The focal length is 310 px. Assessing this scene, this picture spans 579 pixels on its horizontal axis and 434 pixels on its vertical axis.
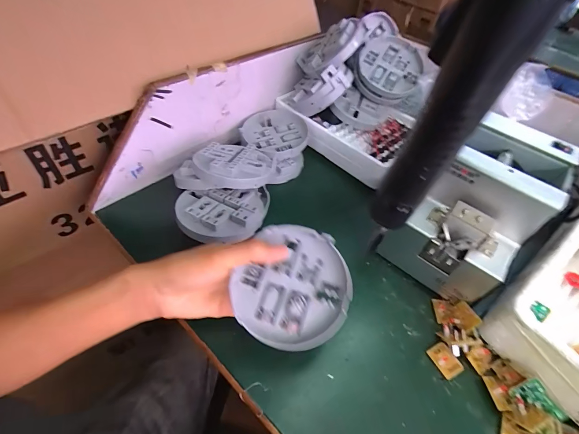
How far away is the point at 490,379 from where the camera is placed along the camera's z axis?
0.31m

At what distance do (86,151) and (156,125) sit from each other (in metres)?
0.12

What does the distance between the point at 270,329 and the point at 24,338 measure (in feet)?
0.71

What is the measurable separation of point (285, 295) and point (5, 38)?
351 mm

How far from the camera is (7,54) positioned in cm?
28.5

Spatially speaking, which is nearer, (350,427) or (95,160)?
(350,427)

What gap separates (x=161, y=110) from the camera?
37.7cm

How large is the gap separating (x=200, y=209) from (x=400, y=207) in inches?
8.86

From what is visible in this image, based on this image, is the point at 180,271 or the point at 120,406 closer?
the point at 180,271

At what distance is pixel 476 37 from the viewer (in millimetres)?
154

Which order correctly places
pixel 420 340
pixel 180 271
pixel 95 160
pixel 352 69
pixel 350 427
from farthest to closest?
pixel 352 69 → pixel 95 160 → pixel 420 340 → pixel 350 427 → pixel 180 271

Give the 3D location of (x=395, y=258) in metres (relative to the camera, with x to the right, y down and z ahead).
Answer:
(0.134, 0.052, 0.386)

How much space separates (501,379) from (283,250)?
10.21 inches

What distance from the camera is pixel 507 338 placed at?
0.985 ft

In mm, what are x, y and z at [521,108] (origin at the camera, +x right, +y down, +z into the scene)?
(339, -158, 446)

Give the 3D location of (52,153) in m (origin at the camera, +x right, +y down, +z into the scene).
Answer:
(-0.304, -0.082, 0.392)

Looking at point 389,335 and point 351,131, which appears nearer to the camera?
point 389,335

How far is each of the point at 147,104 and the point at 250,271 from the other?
0.785ft

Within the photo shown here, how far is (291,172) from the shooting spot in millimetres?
469

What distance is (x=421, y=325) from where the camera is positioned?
1.132ft

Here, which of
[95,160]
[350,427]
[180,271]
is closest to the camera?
[180,271]

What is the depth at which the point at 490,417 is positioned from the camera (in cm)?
29.0

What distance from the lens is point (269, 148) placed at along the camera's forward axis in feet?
1.53
